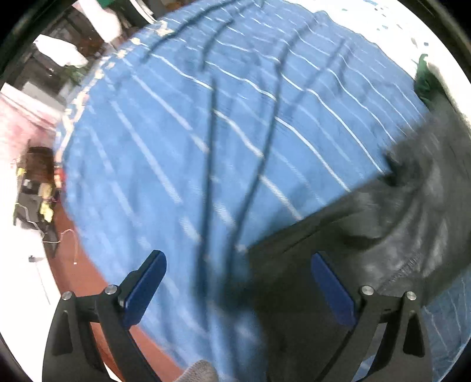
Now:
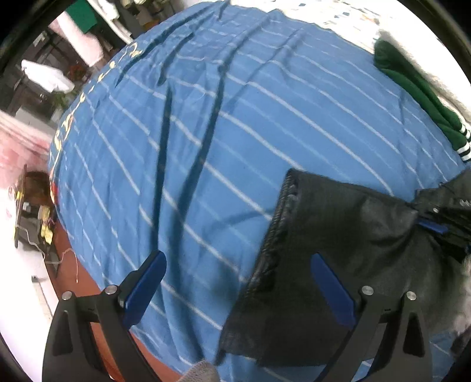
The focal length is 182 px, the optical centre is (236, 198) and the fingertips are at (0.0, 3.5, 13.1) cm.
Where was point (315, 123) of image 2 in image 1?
[366, 151]
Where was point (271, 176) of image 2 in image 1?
[327, 200]
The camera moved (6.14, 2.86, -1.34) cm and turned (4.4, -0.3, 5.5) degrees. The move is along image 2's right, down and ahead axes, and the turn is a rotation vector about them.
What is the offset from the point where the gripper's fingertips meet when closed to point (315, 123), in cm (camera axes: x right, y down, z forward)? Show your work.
In image 1: (366, 151)
Lens distortion: too large to triangulate
Estimated depth ≈ 18.8 cm
Right of the camera ≈ 9.3 cm
Down from the camera ≈ -8.8 cm
Offset = (right, down, depth) − fingertips = (9.3, -8.8, 18.8) − (0.0, 3.5, 13.1) = (9.3, -12.3, 5.7) cm
Between the fingers? no
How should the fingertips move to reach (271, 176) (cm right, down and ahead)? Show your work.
In image 1: (327, 200)
Lens distortion: too large to triangulate
Estimated depth ≈ 18.2 cm
Right of the camera = (x − centre x) × depth / focal length = (271 − 236) × 18.2 / 182 = 3.5 cm
Down from the camera = (y − centre y) × depth / focal length = (176 − 198) × 18.2 / 182 = -2.2 cm
Offset = (right, down, depth) − fingertips = (3.5, -2.2, 18.2) − (0.0, 3.5, 13.1) = (3.5, -5.7, 5.1) cm
Between the fingers? no
